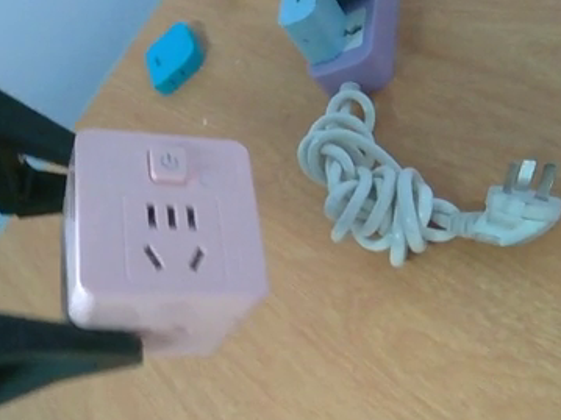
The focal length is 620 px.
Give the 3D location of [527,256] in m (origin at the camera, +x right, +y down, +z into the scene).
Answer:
(0.126, 0.025, 0.335)

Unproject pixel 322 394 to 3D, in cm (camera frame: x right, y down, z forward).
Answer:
(2.5, 10.8, 36.0)

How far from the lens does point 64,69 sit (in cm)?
72.8

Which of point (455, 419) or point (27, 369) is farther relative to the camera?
point (455, 419)

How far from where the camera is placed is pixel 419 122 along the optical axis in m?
0.413

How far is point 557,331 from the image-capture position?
0.309 m

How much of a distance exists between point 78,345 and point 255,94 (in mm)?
367

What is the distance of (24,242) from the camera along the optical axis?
63.2 cm

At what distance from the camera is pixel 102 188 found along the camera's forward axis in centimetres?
18.6

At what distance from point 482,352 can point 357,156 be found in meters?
0.137

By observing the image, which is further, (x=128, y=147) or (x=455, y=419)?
(x=455, y=419)

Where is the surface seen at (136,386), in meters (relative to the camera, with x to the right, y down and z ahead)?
(-0.108, 0.133, 0.444)

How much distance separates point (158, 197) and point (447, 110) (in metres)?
0.262

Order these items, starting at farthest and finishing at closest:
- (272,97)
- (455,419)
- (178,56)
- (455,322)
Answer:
(178,56) > (272,97) > (455,322) > (455,419)

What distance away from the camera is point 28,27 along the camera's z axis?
68.4 centimetres

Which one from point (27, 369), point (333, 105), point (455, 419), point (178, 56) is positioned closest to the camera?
point (27, 369)

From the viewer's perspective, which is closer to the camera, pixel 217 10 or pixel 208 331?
pixel 208 331

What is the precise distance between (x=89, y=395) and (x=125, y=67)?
36.3cm

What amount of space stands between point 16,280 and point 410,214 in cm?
44.1

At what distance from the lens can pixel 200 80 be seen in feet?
1.886

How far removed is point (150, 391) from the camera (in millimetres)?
434

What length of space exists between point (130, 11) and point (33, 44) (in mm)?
127

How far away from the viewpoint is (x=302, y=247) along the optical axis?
16.48 inches
